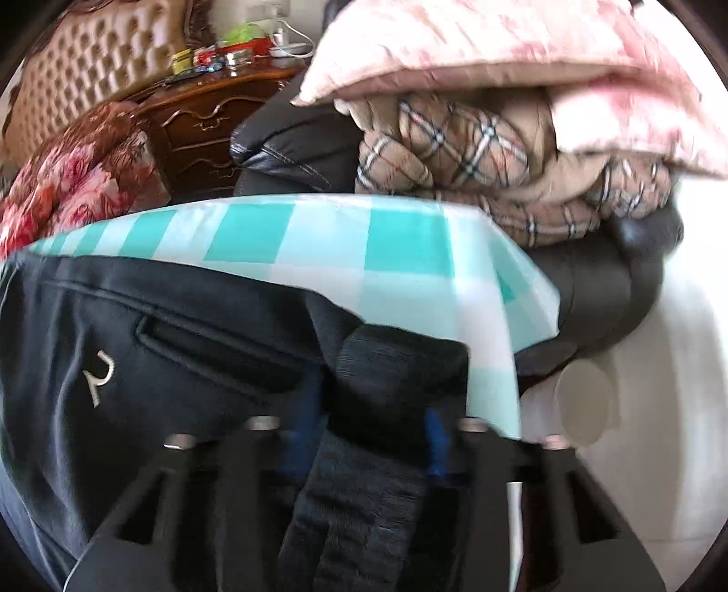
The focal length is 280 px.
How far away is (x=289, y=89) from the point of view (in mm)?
392

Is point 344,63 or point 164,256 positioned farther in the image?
point 344,63

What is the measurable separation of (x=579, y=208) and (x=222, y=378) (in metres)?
0.489

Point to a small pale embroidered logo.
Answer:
(97, 376)

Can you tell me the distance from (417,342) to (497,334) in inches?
2.42

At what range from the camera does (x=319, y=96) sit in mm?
249

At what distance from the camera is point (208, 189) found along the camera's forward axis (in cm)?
80.3

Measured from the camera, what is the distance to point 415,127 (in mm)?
281

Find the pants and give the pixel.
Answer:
(396,368)

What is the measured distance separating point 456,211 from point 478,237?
0.093 feet

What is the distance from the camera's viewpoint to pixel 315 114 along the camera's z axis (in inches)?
12.15

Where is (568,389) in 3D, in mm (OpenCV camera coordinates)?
(514, 223, 553)

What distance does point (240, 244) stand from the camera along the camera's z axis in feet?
0.580

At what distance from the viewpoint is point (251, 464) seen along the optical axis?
2.42 inches

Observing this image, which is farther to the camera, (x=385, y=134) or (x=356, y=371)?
(x=385, y=134)

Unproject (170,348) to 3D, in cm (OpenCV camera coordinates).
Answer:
(-10.7, 2.6, 12.6)

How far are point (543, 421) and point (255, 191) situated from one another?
2.635 ft

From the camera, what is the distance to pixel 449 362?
10.9cm

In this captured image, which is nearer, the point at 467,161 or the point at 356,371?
the point at 356,371
